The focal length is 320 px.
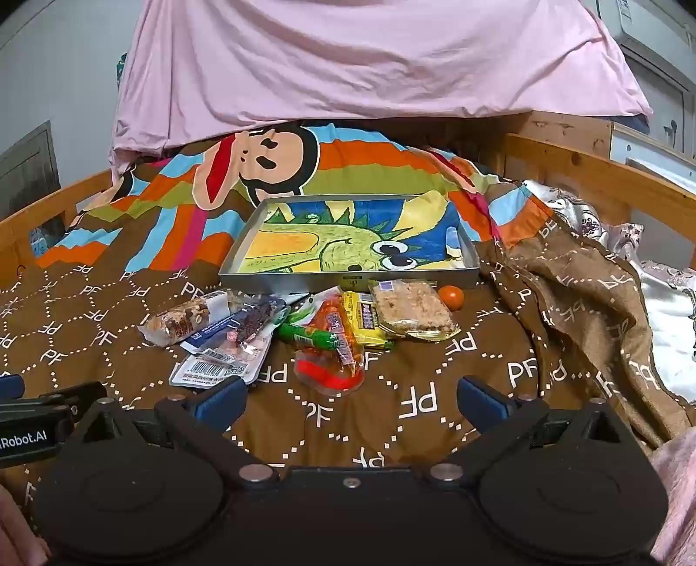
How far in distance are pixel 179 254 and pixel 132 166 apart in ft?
1.727

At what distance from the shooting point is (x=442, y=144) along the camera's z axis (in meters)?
0.853

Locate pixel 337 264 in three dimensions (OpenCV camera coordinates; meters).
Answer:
(-0.022, -0.052, 0.475)

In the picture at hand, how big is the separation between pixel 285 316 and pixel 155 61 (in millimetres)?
1010

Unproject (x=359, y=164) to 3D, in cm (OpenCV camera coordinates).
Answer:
(1.5, -28.6, 64.2)

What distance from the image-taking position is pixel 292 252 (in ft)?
1.671

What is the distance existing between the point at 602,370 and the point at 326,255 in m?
0.401

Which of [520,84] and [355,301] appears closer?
[355,301]

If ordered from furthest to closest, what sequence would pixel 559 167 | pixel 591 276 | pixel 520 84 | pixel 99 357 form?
pixel 520 84, pixel 559 167, pixel 99 357, pixel 591 276

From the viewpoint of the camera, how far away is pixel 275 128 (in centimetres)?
70.9

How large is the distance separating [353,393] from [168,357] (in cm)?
19.5

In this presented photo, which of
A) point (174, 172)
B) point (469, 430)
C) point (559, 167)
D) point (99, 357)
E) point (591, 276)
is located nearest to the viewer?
point (469, 430)

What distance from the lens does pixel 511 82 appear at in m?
0.558

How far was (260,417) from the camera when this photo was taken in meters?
0.258

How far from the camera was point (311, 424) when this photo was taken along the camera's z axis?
255 mm

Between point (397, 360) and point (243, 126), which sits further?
point (243, 126)

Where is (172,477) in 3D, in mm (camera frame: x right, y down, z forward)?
(-34, 34, 48)

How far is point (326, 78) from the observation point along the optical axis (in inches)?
26.63

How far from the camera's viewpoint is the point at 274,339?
0.351 meters

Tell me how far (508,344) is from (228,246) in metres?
0.435

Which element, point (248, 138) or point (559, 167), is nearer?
point (559, 167)

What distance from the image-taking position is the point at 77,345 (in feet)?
0.935

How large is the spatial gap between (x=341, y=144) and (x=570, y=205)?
0.496 metres
